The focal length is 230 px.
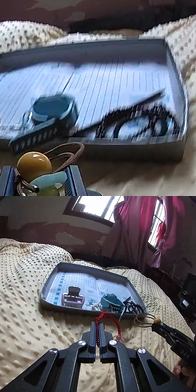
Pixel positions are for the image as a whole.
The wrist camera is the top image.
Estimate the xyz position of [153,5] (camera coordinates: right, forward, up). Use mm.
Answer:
(287, 1033, 439)

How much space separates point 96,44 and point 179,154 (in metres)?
0.272

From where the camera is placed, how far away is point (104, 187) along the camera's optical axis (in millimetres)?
195

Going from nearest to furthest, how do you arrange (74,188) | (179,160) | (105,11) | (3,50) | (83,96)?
(74,188) → (179,160) → (83,96) → (3,50) → (105,11)

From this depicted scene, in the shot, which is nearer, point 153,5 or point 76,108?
point 76,108

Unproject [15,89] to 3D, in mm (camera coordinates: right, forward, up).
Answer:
(-137, 370, 15)

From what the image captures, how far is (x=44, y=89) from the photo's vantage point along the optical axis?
362mm

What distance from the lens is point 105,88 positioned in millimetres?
340

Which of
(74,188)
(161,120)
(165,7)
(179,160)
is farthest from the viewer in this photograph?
(165,7)

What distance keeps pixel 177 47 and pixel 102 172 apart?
0.294m

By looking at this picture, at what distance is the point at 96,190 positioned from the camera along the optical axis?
0.631 feet

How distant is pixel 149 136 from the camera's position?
24.8 cm

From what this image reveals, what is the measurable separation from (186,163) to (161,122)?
64 mm

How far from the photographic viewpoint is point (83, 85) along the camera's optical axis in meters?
0.355

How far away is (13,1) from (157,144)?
1.261m

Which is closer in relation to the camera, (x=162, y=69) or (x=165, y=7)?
(x=162, y=69)

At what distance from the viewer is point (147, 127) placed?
26.0cm

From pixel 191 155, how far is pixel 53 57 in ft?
1.047

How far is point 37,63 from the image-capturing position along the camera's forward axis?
44.2cm

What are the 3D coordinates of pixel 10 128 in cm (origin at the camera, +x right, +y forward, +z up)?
(-11.5, 29.0, -4.0)

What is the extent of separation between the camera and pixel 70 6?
3.815ft

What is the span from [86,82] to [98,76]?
23 millimetres

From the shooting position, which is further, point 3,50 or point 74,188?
point 3,50
